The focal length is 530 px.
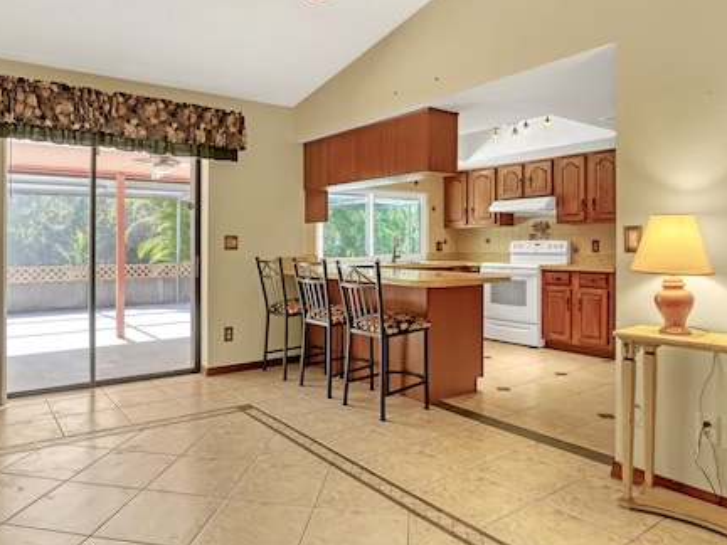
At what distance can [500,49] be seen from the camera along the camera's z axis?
315cm

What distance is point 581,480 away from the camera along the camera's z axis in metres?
2.76

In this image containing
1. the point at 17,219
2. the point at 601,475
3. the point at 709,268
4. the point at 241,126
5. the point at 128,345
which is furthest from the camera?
the point at 128,345

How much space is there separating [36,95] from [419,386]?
136 inches

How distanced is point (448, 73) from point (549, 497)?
2.50 meters

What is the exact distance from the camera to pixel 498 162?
22.2 ft

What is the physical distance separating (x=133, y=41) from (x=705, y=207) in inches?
137

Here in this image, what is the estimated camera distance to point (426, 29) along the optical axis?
3.59 metres

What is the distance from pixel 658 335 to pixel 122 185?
4.05 meters

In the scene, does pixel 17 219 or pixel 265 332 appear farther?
pixel 265 332

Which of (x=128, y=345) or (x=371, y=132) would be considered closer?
(x=371, y=132)

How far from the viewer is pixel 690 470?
2.57m

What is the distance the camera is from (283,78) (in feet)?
14.2

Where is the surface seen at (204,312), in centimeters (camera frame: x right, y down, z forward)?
(-140, 34, 453)

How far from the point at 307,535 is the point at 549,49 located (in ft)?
8.75

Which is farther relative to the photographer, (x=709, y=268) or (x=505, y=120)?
(x=505, y=120)

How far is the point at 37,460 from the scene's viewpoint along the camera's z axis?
8.91 feet

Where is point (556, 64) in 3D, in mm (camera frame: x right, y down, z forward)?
(1033, -1133, 2948)

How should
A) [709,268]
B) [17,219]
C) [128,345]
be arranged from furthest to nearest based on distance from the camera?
[128,345] → [17,219] → [709,268]

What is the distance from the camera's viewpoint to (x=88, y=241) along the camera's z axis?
404 cm

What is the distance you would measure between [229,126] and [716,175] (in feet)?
11.2

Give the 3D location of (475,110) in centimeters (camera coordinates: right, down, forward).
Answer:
(79, -118, 388)

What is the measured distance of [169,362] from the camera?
4883 mm
